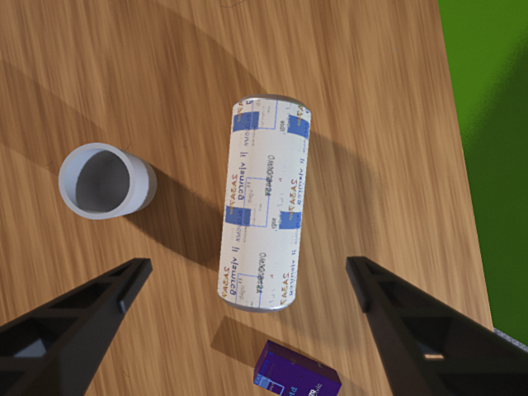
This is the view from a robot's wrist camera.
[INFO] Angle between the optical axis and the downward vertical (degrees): 1°
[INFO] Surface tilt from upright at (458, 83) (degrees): 0°
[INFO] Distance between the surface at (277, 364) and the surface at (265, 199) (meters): 0.125 metres
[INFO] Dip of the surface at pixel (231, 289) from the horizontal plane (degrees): 37°
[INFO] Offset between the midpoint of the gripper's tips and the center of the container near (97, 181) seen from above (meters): 0.104 metres
